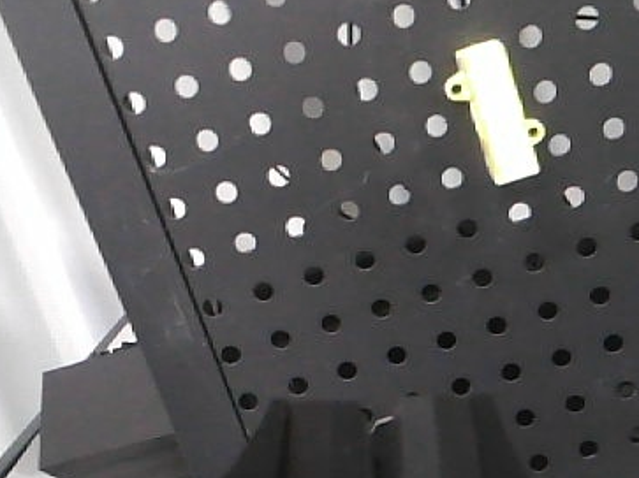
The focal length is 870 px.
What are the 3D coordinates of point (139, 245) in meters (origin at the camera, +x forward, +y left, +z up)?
(0.254, 0.051, -0.002)

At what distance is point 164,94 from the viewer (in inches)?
9.58

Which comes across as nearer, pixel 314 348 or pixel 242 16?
pixel 242 16

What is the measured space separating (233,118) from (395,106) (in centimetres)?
4.5

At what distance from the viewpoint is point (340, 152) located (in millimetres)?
244

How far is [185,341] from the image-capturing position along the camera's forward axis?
0.854 feet

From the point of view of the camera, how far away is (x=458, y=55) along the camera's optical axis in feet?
0.764

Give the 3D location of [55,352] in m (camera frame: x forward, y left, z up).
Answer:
(1.049, 0.309, -0.134)

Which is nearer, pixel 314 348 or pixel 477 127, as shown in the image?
pixel 477 127

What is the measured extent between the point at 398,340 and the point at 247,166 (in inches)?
2.69

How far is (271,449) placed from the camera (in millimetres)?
97

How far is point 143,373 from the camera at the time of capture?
33.5 centimetres

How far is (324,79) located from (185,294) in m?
0.075

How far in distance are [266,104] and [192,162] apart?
27 mm

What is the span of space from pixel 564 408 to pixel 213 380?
10.6 centimetres

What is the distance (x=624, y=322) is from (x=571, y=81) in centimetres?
7.3

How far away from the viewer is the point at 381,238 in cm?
25.1

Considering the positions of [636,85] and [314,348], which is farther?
[314,348]

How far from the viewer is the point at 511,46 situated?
9.25 inches

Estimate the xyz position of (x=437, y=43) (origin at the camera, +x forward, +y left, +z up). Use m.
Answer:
(0.236, -0.032, 0.054)

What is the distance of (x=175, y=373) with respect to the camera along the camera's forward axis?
0.263m
